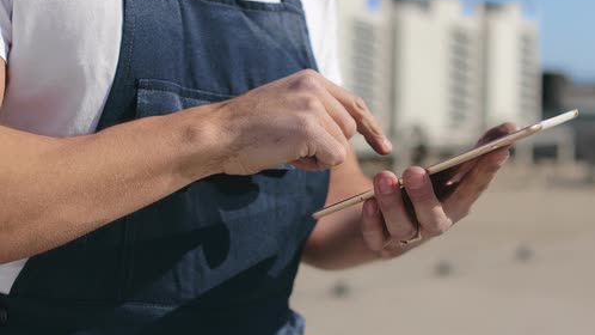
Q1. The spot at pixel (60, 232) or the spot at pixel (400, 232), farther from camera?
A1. The spot at pixel (400, 232).

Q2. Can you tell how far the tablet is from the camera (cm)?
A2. Roughly 106 cm.

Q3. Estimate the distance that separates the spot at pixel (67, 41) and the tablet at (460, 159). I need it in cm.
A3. Roughly 33 cm.

